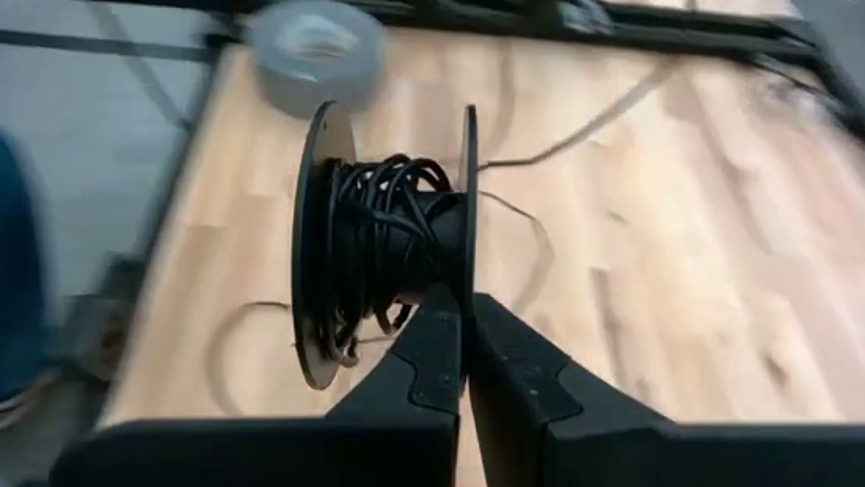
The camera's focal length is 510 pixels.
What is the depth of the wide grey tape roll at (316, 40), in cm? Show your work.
True size ~ 12.8 cm
Opposite edges: (255, 66), (384, 45)
Size in the image = sqrt((384 - 255)**2 + (66 - 45)**2) = 131 px
Depth = focal length * true size / size in the image = 510 * 12.8 / 131 = 49.8 cm
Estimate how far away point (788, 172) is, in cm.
53.8
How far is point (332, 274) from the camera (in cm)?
11.8
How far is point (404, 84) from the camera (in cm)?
55.9
